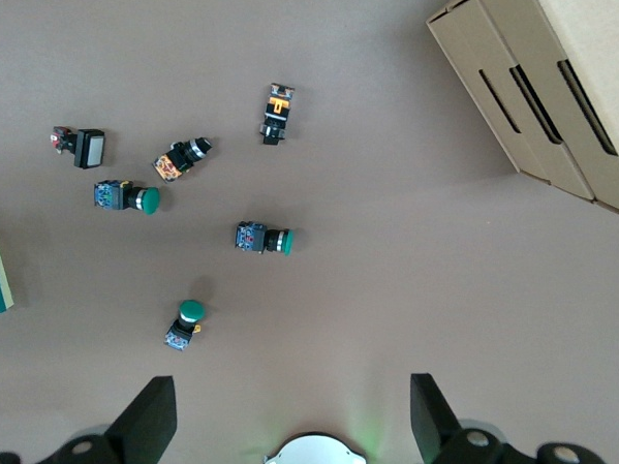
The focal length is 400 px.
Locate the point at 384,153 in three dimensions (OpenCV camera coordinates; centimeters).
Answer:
(10.4, -10.8, 55.0)

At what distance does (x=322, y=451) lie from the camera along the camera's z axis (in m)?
0.698

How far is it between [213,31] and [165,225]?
0.897ft

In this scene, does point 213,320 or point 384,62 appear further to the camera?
point 213,320

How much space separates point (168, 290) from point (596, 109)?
57.9cm

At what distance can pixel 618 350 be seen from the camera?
651mm

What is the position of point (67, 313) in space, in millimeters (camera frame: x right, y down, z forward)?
(-388, 131, 645)

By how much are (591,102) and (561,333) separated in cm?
48.5

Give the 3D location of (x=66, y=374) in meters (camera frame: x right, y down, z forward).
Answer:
(-0.415, 0.244, 0.687)

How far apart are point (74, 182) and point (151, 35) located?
0.231 m

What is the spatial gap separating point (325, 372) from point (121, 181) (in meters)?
0.439

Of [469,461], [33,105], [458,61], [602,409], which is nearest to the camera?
[469,461]

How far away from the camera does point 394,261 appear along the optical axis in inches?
23.84

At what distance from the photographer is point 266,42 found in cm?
50.6

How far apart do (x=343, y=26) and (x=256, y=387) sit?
0.573 metres

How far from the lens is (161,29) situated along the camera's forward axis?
0.504 m

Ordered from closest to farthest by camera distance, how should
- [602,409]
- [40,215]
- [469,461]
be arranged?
[469,461]
[40,215]
[602,409]

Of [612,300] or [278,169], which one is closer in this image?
[278,169]

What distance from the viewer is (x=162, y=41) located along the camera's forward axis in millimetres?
509

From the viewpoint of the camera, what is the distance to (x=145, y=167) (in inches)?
22.19

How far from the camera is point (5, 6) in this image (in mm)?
500

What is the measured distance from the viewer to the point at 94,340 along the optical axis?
2.172ft

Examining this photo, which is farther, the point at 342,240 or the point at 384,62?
the point at 342,240
